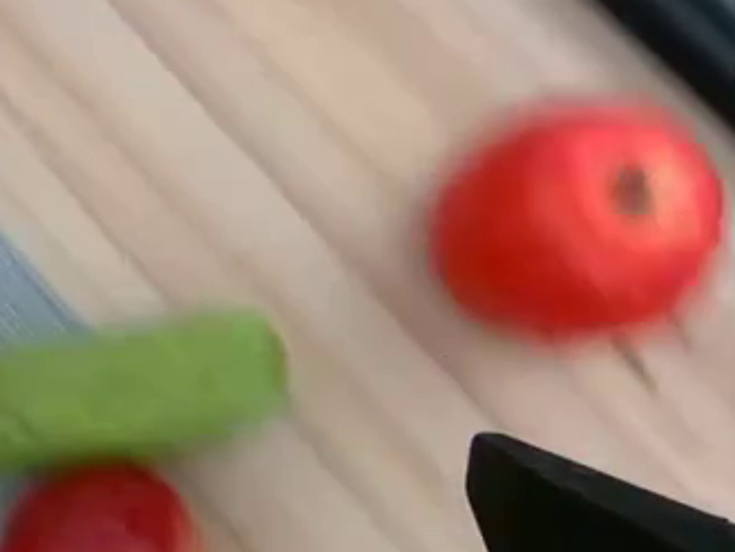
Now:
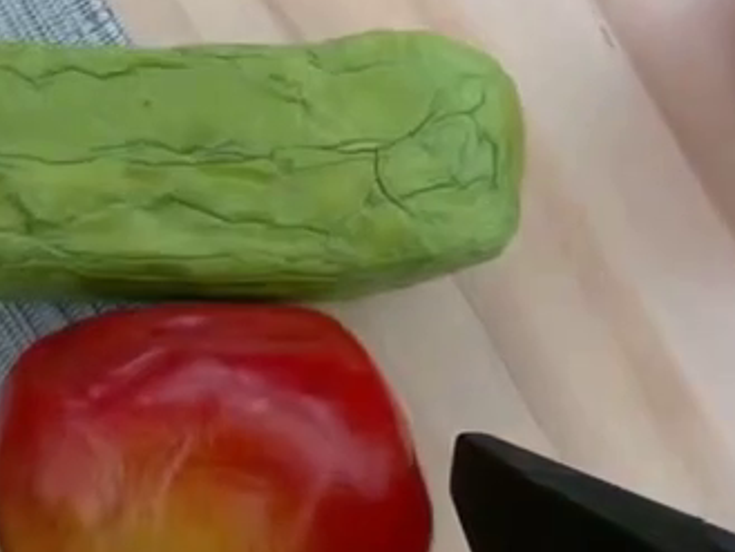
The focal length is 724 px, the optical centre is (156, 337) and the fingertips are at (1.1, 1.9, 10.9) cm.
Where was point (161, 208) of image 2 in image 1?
[98, 413]
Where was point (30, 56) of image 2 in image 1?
[30, 352]
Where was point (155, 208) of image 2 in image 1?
[95, 414]
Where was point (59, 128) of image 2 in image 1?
[44, 384]
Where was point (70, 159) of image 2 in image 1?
[50, 398]
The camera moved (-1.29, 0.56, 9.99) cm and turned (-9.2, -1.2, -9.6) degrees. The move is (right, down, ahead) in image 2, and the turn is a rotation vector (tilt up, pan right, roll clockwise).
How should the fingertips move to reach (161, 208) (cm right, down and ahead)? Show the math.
Match in image 1: (98, 413)
Lens distortion: small
Corrected for the turn = (98, 413) rotated by (9.2, 1.2, 9.6) degrees = (111, 288)
Shift in y = 288 - 208 = 80 px
Pixels from centre = 288 - 337 = -49 px
Depth = (focal length · move down - pixels from centre · move ahead) / shift = (724 · 0.56 - (-49) · 9.99) / 80 = (405.44 - (-489.51)) / 80 = 894.95 / 80 = 11.2 cm
Right of the camera = (x - centre x) · depth / focal length = (161 - 156) · 11.2 / 724 = 0.1 cm
Down from the camera = (y - centre y) · depth / focal length = (208 - 337) · 11.2 / 724 = -2.0 cm
From the fingertips = (right, down, depth) - fingertips = (0.1, -2.0, 11.2) - (1.1, 1.9, 10.9) = (-1.0, -3.9, 0.3) cm
If I closed now, would that point be between the fingertips? no
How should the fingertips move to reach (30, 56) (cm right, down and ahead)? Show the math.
Match in image 1: (30, 352)
Lens distortion: small
Corrected for the turn = (30, 352) rotated by (9.2, 1.2, 9.6) degrees = (53, 216)
Shift in y = 216 - 56 = 160 px
Pixels from centre = 216 - 337 = -121 px
Depth = (focal length · move down - pixels from centre · move ahead) / shift = (724 · 0.56 - (-121) · 9.99) / 160 = (405.44 - (-1208.79)) / 160 = 1614.23 / 160 = 10.1 cm
Right of the camera = (x - centre x) · depth / focal length = (30 - 156) · 10.1 / 724 = -1.8 cm
Down from the camera = (y - centre y) · depth / focal length = (56 - 337) · 10.1 / 724 = -3.9 cm
From the fingertips = (right, down, depth) - fingertips = (-1.8, -3.9, 10.1) - (1.1, 1.9, 10.9) = (-2.9, -5.8, -0.8) cm
If I closed now, would that point be between the fingertips? no
